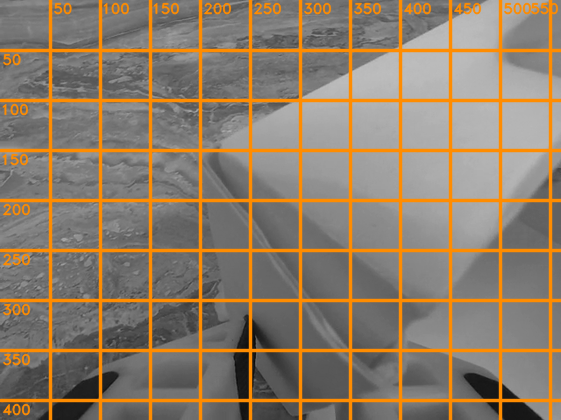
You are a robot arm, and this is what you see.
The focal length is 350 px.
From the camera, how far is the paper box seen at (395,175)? about 0.055 m
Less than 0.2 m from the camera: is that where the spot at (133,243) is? yes
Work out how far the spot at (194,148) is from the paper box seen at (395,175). about 0.175 m
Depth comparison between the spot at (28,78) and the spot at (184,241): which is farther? the spot at (28,78)
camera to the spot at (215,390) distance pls about 0.058 m
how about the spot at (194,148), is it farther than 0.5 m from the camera no
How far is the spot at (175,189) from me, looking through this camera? about 0.189 m
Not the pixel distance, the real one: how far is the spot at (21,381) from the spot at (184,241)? about 0.080 m
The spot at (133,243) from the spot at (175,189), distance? about 0.038 m
